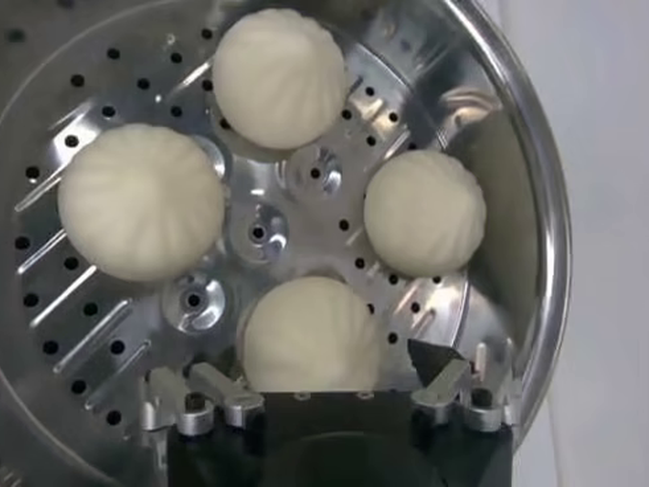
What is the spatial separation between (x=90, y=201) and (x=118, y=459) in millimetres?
124

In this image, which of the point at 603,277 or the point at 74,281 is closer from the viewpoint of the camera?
the point at 74,281

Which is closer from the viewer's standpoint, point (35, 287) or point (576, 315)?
point (35, 287)

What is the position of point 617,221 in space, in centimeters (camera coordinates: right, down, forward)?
(28.1, -2.1, 43.0)

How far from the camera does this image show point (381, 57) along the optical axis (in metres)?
0.279

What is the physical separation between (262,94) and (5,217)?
141 millimetres

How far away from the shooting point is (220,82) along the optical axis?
0.760ft

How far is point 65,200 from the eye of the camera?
0.188 meters

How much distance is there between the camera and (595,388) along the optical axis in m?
0.435

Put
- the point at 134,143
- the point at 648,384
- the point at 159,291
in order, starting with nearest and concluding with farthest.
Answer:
the point at 134,143
the point at 159,291
the point at 648,384

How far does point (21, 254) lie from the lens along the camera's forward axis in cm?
20.5

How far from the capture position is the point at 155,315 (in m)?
0.222

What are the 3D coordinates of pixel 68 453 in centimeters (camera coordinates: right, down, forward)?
(-11.8, 9.6, 19.1)

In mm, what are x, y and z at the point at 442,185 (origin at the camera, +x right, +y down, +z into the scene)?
(63, -31, 239)

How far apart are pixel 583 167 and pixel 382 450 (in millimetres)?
426

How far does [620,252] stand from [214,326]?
15.59 inches

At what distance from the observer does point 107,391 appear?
208 mm

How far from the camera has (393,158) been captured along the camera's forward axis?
27.8 cm

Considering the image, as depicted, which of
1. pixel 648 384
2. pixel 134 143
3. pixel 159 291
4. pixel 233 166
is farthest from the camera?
pixel 648 384

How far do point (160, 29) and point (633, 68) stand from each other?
0.451 m

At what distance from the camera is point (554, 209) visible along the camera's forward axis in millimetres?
229

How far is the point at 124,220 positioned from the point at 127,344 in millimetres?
69

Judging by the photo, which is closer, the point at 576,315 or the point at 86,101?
the point at 86,101
